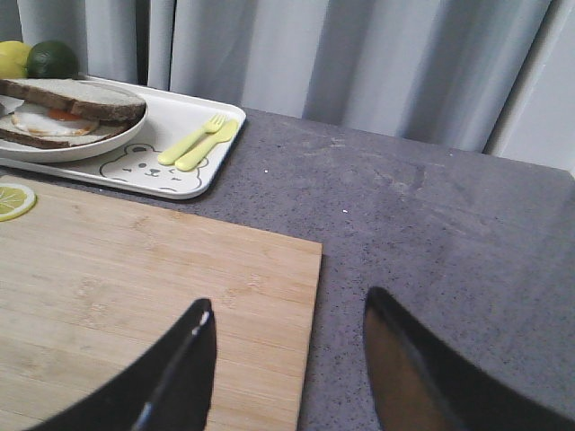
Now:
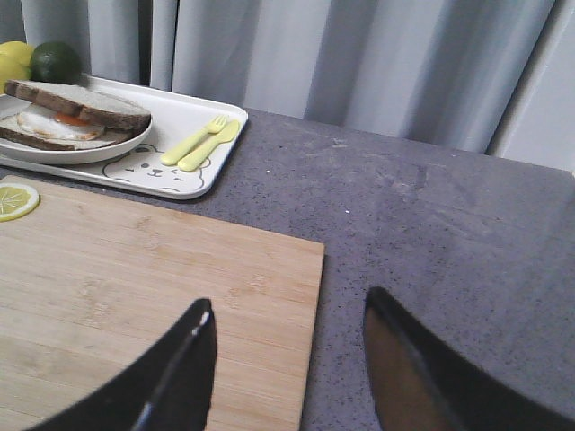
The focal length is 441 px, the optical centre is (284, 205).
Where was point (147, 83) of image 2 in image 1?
[145, 83]
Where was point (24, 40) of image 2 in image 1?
[21, 40]
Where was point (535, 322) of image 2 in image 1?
[533, 322]
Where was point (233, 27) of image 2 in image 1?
[230, 26]
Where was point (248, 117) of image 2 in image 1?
[246, 116]
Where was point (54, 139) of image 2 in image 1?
[48, 136]
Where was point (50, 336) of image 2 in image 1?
[46, 336]
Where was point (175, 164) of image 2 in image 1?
[172, 164]
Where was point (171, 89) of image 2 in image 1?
[168, 88]
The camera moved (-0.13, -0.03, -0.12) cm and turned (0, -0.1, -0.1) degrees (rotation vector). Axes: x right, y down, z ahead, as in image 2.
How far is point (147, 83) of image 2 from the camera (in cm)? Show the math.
Match in image 1: (145, 83)
Lens distortion: small
With the camera's turn undone = (145, 83) rotated by (0, 0.1, 0.1) degrees = (146, 83)
Parallax in x = 146 - 147 = -1 px, too small to triangulate
Depth ≈ 76.2 cm
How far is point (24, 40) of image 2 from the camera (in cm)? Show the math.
Match in image 1: (21, 40)
Lens distortion: small
With the camera's turn undone = (21, 40) rotated by (0, 0.1, 0.1) degrees = (22, 40)
Parallax in x = 22 - 24 = -2 px, too small to triangulate
Depth ≈ 76.6 cm
